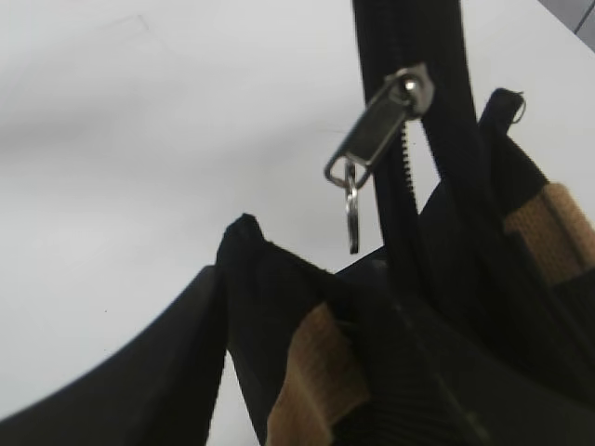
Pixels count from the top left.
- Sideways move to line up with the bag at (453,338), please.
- right by 28 mm
